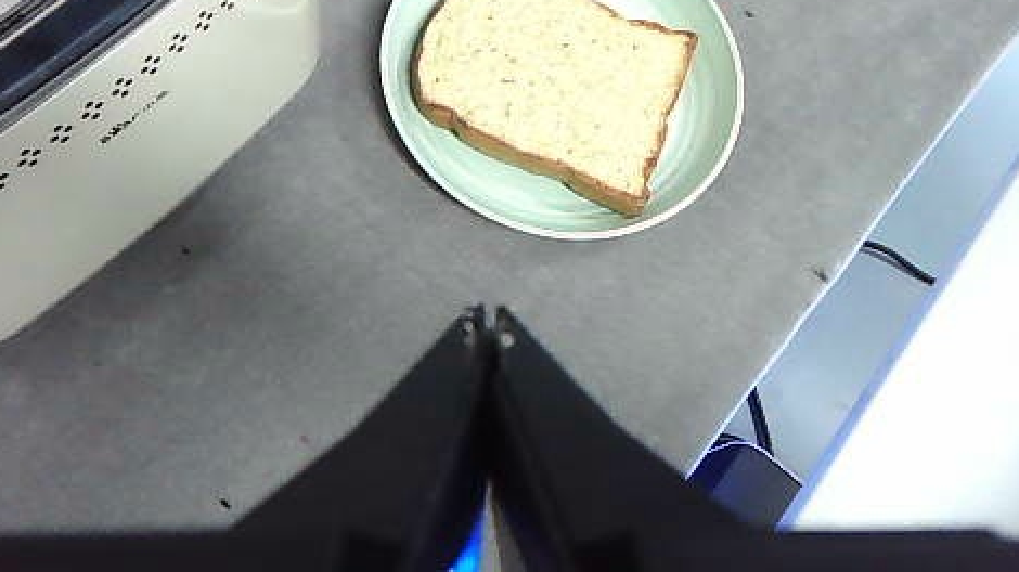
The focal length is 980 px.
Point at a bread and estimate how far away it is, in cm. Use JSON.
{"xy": [564, 87], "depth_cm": 52.2}
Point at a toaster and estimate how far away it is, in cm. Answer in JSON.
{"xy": [5, 92], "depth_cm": 32.4}
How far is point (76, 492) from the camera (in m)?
0.444
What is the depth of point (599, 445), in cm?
9.1
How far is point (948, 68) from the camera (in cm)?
58.8
